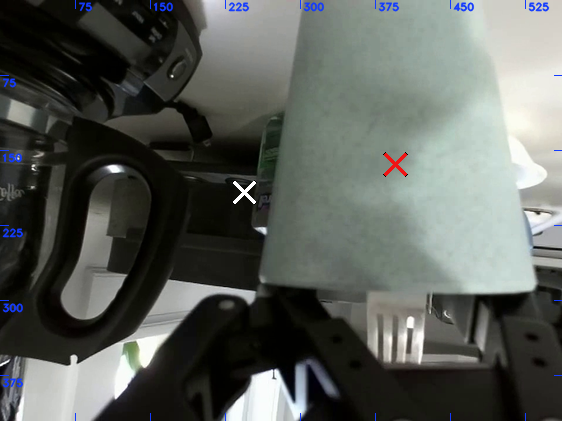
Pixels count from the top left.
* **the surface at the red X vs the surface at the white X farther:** the surface at the white X
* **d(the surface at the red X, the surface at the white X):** 31.4 cm
